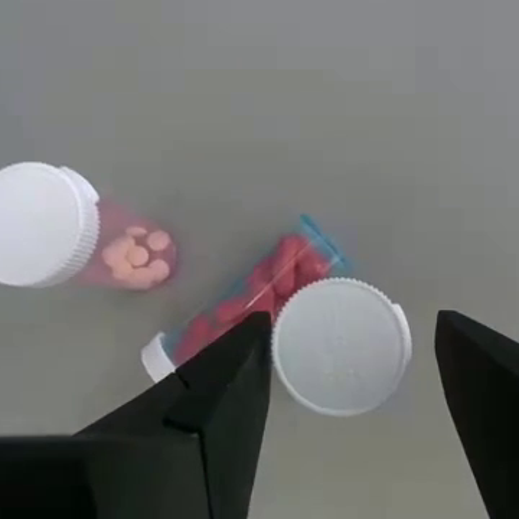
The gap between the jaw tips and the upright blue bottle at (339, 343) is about 24 millimetres.
